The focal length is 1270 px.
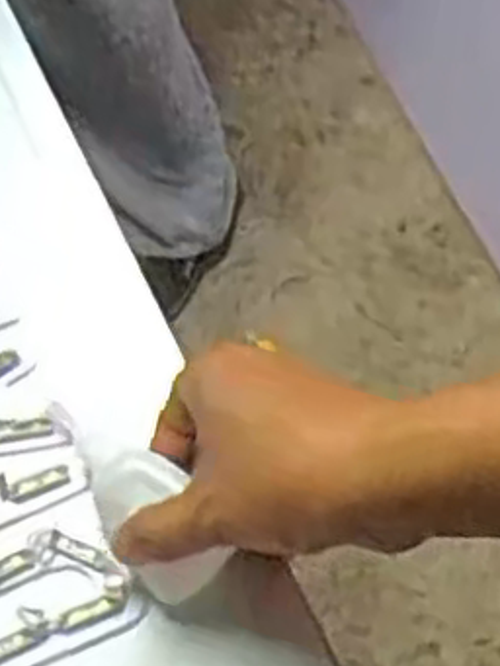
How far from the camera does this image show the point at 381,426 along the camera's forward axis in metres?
0.416

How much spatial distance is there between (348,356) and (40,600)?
91.0cm

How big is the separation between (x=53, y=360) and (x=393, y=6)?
159.3cm

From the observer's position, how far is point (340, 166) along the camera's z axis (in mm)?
1512

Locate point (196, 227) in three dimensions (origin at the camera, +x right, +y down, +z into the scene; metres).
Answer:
(-0.059, -0.113, 1.393)

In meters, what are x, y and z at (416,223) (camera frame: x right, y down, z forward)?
(0.188, -0.122, 1.458)

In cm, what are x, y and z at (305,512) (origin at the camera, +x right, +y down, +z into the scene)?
(1.9, 6.1, 42.6)

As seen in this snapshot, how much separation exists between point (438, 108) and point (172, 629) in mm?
1758

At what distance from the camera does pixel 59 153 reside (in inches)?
24.00

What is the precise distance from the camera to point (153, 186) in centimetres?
136.4

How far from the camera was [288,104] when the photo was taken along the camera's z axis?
5.020 feet

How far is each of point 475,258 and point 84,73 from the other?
1.587ft

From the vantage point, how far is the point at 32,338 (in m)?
0.562

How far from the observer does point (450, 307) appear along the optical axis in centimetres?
142.9

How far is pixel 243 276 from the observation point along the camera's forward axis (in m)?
1.405

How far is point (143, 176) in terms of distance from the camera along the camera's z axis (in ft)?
4.456
